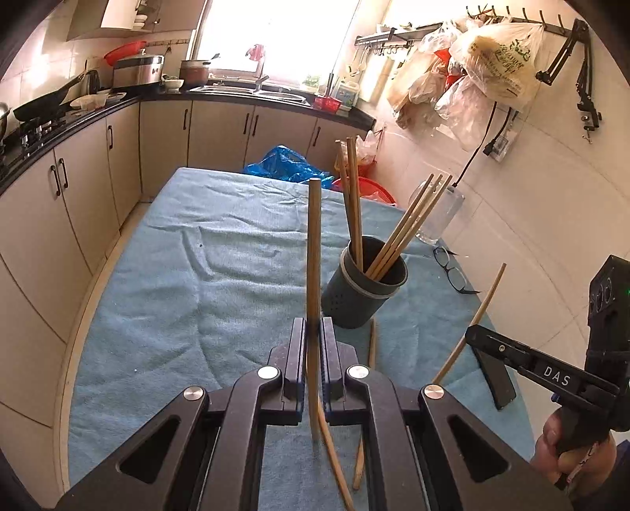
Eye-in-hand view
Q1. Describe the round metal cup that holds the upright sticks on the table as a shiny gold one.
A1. The cup holding the sticks is dark grey, not shiny gold.

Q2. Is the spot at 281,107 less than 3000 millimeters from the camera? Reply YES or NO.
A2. YES.

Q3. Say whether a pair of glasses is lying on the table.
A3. Yes, near the right edge.

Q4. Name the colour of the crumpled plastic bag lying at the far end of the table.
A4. Bright blue

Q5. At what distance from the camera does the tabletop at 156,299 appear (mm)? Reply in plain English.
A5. The camera depth at the tabletop at 156,299 is 250 millimeters.

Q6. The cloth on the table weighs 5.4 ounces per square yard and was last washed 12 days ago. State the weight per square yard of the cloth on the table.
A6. 5.4 ounces per square yard

